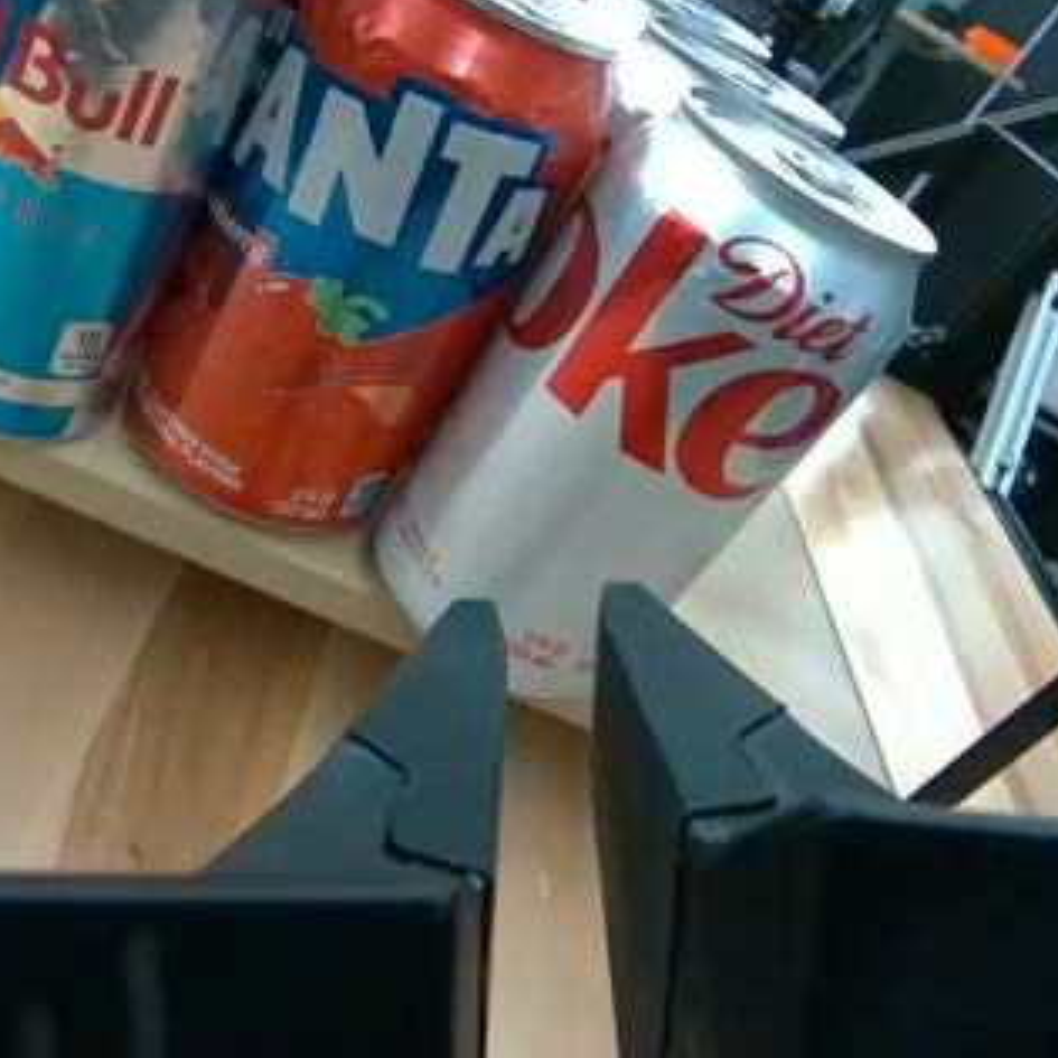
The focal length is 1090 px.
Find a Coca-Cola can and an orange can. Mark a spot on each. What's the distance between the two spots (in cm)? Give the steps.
Coca-Cola can: pixel (707, 324), depth ≈ 19.8 cm
Orange can: pixel (414, 149), depth ≈ 19.6 cm
Difference in the image plane ≈ 6.2 cm
Depth difference = 19.8 − 19.6 = 0.2 cm
Total distance = √(difference in the image plane² + depth difference²) = √(6.2² + 0.2²) = 6.2 cm
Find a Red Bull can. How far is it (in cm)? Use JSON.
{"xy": [115, 1], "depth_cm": 18.2}
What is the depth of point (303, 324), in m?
0.219
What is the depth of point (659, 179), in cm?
19.8
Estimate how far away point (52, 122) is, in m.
0.193
